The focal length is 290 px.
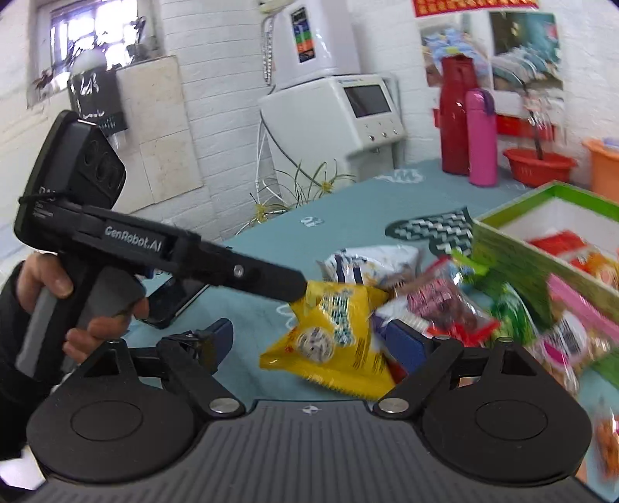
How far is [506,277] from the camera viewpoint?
20.6cm

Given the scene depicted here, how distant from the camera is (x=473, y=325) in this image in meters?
0.17

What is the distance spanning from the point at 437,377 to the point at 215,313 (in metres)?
0.28

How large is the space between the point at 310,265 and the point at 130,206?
81.5cm

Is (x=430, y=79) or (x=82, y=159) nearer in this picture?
(x=82, y=159)

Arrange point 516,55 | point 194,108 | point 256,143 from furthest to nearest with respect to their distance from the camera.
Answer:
point 256,143 > point 194,108 > point 516,55

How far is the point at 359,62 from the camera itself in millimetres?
732

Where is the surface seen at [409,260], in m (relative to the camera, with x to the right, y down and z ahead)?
(0.077, 0.007, 0.219)

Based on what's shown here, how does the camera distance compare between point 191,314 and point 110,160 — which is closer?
point 110,160

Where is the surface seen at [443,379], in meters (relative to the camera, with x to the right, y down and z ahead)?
(0.035, 0.034, 0.065)

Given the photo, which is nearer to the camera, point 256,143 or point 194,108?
point 194,108

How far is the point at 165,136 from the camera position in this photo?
856mm

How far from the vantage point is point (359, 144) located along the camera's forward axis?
27.68 inches

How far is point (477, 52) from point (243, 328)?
775 millimetres

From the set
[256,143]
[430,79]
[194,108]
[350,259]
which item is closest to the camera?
[350,259]

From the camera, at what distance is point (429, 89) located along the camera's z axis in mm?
667

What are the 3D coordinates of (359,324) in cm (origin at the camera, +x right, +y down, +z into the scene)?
(3.1, 4.6, 17.9)

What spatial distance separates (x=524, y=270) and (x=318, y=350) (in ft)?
0.56

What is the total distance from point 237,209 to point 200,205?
155 mm

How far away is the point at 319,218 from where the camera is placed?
49.2cm

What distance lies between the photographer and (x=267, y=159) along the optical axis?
109.9 cm

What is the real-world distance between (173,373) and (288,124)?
924mm

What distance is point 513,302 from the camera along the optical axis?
17.7cm
